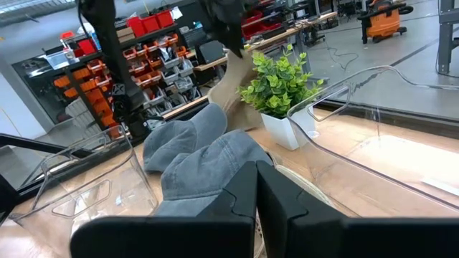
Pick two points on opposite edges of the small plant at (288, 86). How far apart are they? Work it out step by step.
True size ≈ 9.2 cm
Opposite edges: (256, 67), (307, 97)
Apparent size = √((307 - 256)² + (97 - 67)²) = 59 px
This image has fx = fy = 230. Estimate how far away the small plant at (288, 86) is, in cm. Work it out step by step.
Depth = focal length · true size / apparent size = 230 · 9.2 / 59 = 35.9 cm
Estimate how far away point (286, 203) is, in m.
0.07
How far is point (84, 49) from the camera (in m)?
2.20
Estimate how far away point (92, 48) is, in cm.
217.8
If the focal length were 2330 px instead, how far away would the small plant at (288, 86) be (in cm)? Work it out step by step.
Depth = focal length · true size / apparent size = 2330 · 9.2 / 59 = 363.3 cm
